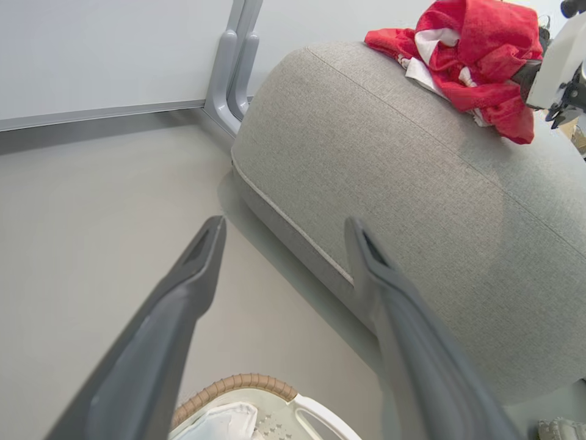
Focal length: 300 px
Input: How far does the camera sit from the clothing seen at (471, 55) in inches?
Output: ~13.5 in.
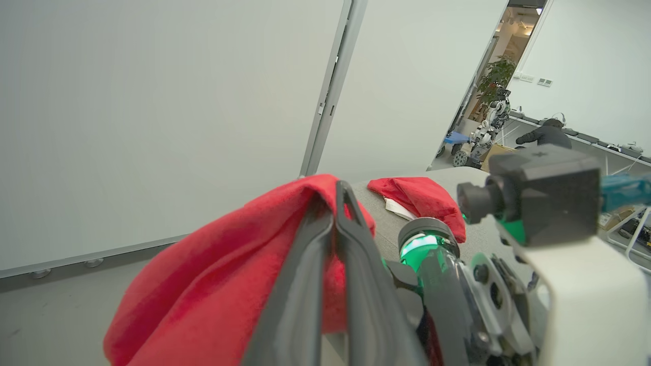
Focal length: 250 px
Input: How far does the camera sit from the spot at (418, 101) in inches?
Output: ~43.9 in.
